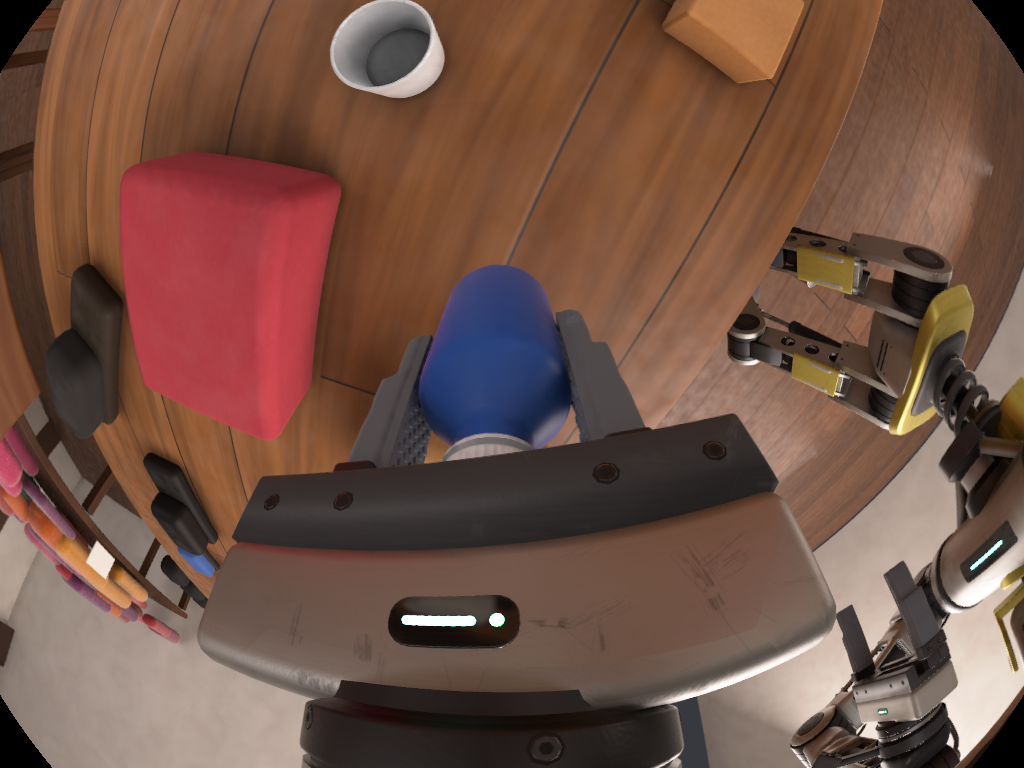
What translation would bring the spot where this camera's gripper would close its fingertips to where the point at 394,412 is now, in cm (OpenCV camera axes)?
(-3.0, 2.6, -4.5)

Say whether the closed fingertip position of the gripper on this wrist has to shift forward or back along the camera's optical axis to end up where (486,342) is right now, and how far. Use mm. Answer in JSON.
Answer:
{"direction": "back", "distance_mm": 48}

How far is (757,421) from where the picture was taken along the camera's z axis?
1526 millimetres

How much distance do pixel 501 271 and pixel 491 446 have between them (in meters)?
0.095

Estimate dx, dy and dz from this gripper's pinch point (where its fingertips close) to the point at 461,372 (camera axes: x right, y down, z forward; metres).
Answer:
(-0.008, 0.014, -0.049)

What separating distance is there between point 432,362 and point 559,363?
0.128 ft

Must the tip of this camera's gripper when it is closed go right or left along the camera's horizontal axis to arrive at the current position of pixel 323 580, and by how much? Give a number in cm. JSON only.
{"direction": "left", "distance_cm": 2.5}

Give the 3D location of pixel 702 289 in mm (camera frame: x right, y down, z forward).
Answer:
(177, -88, 296)

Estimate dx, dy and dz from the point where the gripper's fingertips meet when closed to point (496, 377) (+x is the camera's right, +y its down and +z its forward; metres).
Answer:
(0.002, 0.016, -0.051)

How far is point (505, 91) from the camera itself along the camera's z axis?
201 mm

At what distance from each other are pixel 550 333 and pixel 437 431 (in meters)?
0.050

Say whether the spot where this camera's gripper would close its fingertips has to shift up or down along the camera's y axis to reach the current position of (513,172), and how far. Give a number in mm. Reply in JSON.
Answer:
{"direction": "up", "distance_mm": 142}

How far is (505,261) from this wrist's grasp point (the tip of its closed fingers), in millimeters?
155

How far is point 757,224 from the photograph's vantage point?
255mm

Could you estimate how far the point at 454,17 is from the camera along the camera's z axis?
6.38 inches

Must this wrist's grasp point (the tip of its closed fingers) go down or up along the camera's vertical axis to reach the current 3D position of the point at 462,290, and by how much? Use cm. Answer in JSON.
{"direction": "up", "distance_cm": 2.2}

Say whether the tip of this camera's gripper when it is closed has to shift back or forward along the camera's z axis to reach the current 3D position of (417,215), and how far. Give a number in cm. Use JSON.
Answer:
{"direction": "forward", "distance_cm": 10.5}

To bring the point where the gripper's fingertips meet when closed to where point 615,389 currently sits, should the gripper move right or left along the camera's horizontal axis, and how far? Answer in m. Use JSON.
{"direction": "right", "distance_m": 0.035}

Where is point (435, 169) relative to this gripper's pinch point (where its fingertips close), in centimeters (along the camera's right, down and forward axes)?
(-5.1, -14.5, 8.4)

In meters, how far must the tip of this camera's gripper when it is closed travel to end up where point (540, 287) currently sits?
0.035
